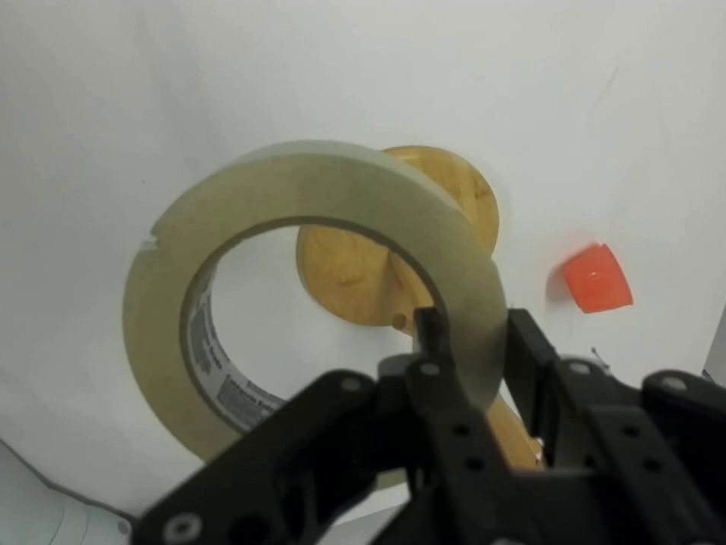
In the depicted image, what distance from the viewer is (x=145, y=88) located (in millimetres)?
331

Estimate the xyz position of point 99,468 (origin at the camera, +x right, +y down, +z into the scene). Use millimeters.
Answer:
(-246, 184, 520)

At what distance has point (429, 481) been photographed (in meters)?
0.095

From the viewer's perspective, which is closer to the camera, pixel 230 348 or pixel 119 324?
pixel 119 324

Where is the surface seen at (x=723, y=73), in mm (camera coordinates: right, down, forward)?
(278, -154, 427)

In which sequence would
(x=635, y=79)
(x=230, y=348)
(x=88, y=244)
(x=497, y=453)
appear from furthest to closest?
1. (x=230, y=348)
2. (x=635, y=79)
3. (x=88, y=244)
4. (x=497, y=453)

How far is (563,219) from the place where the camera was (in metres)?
0.476

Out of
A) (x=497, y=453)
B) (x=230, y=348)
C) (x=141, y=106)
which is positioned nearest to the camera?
(x=497, y=453)

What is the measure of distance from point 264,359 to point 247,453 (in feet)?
1.297

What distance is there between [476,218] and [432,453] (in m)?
0.360

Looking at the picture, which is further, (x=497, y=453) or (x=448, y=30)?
(x=448, y=30)

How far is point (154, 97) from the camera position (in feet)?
1.101

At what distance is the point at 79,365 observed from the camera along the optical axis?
0.442 m

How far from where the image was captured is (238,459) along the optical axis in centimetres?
9.7

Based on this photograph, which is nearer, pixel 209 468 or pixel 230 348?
pixel 209 468

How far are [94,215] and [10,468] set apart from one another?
245 mm

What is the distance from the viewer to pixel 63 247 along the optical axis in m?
0.379

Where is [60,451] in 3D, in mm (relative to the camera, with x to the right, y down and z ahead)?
(-268, 159, 494)

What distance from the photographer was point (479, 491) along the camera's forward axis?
0.082 m

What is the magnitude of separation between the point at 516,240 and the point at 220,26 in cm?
28.9

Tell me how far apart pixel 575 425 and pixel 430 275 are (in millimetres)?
62

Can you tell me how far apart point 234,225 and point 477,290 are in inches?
2.80

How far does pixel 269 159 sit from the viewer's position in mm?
146
